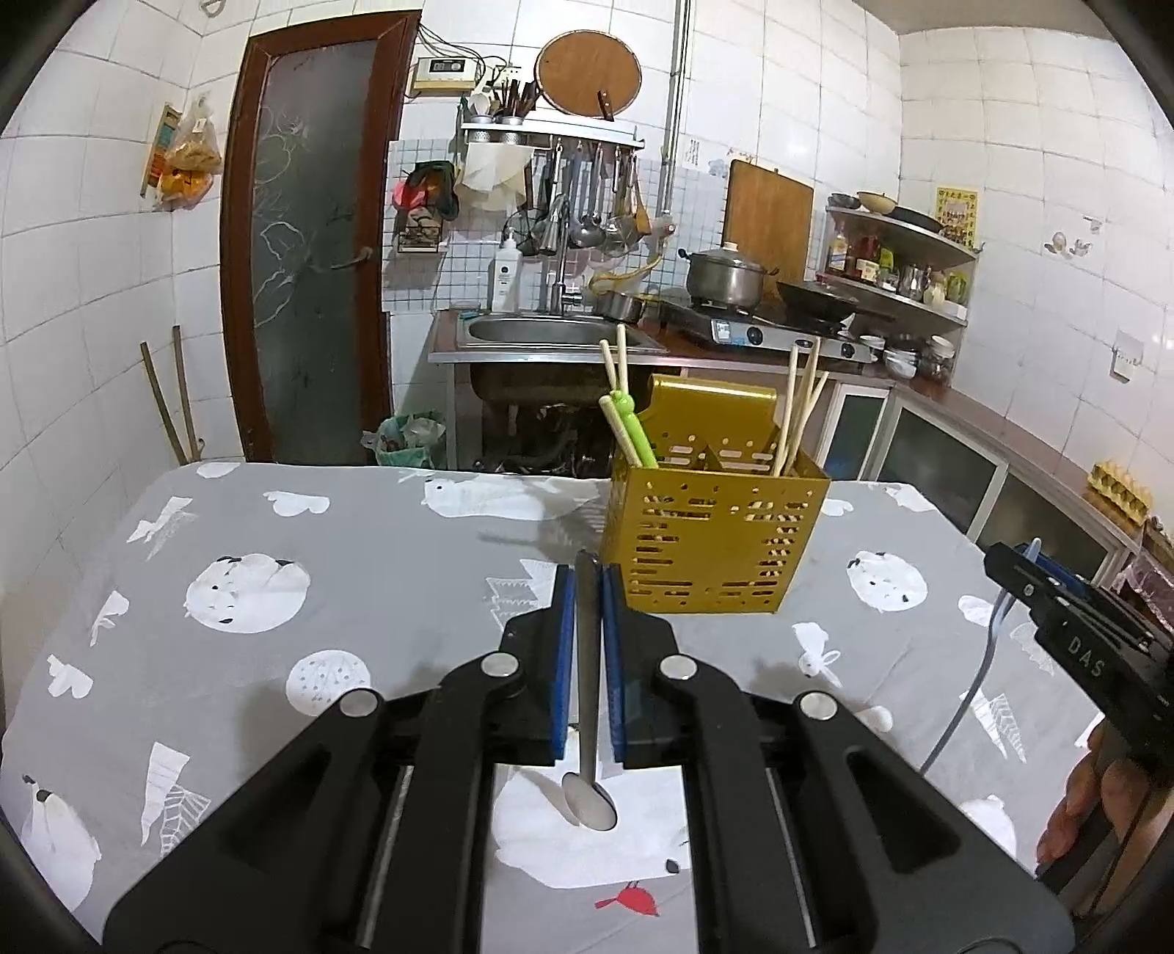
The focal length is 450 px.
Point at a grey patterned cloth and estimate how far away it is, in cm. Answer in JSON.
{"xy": [246, 594], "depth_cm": 27.9}
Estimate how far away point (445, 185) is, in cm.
111.2
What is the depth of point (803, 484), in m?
0.289
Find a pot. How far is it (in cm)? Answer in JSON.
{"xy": [723, 276], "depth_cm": 121.3}
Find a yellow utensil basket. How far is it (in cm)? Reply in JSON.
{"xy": [695, 538], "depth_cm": 30.6}
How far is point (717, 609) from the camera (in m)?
0.340
